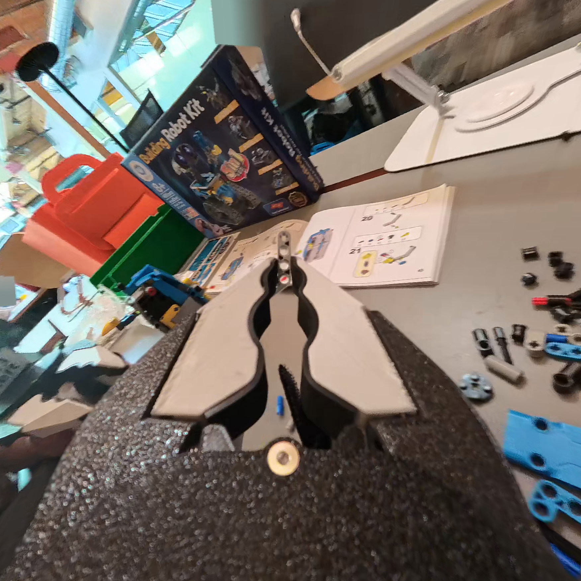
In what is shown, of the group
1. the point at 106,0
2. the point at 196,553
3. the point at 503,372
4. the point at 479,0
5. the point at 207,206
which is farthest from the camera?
the point at 106,0

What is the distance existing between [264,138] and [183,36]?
521.6 cm

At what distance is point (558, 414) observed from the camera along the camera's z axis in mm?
132

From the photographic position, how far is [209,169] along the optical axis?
441mm

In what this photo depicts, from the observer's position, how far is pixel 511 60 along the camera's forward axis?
1.666 m

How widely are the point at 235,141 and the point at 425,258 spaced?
12.10 inches

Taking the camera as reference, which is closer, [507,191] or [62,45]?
[507,191]

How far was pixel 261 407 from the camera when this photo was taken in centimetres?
7.7

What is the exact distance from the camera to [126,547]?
41 mm

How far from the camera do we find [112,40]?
4074mm

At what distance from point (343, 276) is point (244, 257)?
0.726 feet

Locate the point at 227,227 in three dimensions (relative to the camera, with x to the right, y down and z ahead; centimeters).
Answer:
(-13.6, -13.7, 57.1)

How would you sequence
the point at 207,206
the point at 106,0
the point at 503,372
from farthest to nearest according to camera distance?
the point at 106,0, the point at 207,206, the point at 503,372

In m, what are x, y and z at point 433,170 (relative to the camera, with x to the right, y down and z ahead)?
(0.165, -0.140, 0.310)

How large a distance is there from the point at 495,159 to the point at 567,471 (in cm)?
26.7

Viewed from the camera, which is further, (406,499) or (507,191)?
(507,191)

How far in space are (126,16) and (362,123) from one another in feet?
14.503

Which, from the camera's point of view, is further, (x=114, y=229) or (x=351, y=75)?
(x=114, y=229)

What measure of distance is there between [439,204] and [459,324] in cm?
13.8

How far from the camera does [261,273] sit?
117 mm

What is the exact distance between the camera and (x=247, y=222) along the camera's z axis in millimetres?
532

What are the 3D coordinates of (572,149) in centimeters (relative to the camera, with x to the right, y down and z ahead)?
(23.0, -11.6, 22.1)

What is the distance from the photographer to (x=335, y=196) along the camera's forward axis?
16.18 inches
